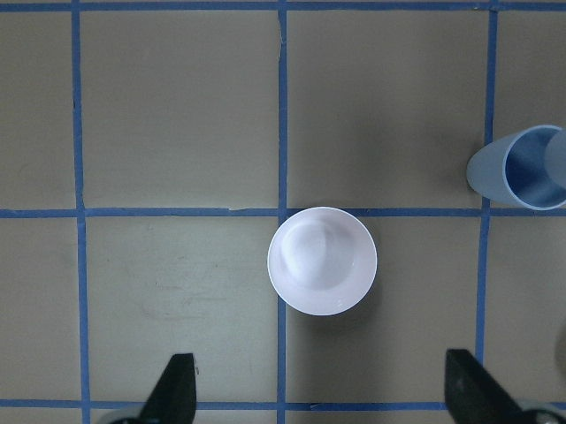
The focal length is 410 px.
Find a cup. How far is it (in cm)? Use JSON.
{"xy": [525, 158], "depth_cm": 44.8}
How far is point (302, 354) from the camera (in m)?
0.500
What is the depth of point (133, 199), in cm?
48.9
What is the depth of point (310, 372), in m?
0.501
